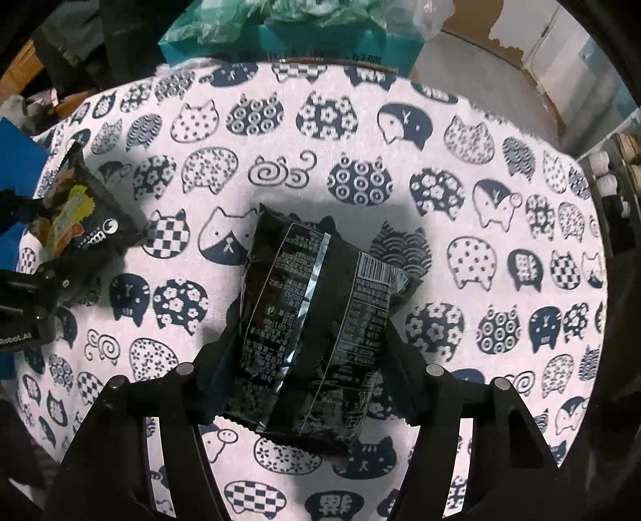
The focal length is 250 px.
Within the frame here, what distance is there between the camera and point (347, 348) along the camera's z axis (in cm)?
9.5

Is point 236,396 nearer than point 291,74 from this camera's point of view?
Yes

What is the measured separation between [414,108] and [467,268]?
0.12 m

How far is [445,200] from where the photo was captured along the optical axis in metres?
0.14

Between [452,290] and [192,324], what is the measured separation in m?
0.16

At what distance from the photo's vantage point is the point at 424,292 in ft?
0.45

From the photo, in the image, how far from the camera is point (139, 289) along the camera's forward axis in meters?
0.14

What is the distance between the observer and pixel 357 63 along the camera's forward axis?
0.24m

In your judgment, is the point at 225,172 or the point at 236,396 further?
the point at 225,172

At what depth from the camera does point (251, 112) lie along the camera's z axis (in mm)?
149

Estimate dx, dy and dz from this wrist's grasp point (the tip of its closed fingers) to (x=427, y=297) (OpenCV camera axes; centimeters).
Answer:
(7.0, -1.4, 0.7)

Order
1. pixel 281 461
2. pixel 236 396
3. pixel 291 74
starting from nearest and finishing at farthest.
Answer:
pixel 236 396 < pixel 281 461 < pixel 291 74

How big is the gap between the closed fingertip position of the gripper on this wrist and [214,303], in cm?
6.0

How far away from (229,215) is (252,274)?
0.06 m

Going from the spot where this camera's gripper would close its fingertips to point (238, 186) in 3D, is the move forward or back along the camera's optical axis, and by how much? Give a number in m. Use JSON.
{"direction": "forward", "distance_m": 0.020}

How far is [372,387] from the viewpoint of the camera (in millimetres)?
94

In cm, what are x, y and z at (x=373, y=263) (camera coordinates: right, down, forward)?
(2.8, 0.2, 10.7)

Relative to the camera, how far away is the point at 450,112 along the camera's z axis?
137 millimetres

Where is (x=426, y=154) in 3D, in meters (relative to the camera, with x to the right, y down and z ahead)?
(0.078, -0.071, 0.143)

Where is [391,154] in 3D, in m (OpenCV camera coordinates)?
(0.053, -0.068, 0.145)

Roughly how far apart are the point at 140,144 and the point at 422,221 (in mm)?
223

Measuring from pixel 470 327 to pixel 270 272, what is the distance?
129mm

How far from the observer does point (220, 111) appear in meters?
0.15

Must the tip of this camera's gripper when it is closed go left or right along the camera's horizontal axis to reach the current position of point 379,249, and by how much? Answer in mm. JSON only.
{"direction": "right", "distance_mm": 40}

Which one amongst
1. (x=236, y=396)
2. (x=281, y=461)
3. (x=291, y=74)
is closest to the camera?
(x=236, y=396)

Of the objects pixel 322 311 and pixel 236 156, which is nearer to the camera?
pixel 322 311

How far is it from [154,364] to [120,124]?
20.7cm
